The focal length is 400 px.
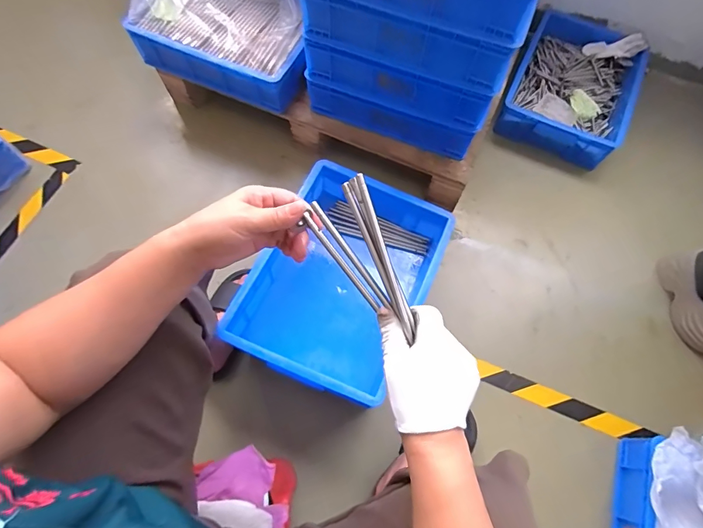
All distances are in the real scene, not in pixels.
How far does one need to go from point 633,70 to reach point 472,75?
739mm

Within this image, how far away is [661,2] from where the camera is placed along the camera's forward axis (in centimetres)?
116.7

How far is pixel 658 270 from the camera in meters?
0.957

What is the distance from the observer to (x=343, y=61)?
84.4 cm

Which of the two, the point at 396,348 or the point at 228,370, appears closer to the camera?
the point at 396,348

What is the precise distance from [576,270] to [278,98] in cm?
85.8

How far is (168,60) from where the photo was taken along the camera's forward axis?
3.369 ft

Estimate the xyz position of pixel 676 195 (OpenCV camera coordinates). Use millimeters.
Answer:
(841, -178, 1040)

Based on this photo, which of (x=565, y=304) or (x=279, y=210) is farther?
(x=565, y=304)

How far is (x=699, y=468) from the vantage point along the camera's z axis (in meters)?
0.709

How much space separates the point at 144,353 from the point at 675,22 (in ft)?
5.257

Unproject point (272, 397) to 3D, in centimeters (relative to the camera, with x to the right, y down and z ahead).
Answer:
(-16.9, 28.4, 85.5)

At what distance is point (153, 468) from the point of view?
17.45 inches

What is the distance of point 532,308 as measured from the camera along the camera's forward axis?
38.72 inches

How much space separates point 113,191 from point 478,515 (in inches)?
45.79

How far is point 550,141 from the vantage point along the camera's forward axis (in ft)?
3.613

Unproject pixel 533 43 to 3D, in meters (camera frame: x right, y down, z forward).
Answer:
(0.533, -0.647, 1.180)

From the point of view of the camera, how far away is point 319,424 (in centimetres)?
83.1

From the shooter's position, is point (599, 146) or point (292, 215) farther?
point (599, 146)

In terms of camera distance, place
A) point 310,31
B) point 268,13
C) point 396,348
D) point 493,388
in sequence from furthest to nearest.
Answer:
point 268,13
point 493,388
point 310,31
point 396,348

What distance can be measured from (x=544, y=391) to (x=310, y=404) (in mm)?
515

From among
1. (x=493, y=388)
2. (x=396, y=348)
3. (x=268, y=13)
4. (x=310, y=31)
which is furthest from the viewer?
(x=268, y=13)

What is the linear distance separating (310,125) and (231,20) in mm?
321
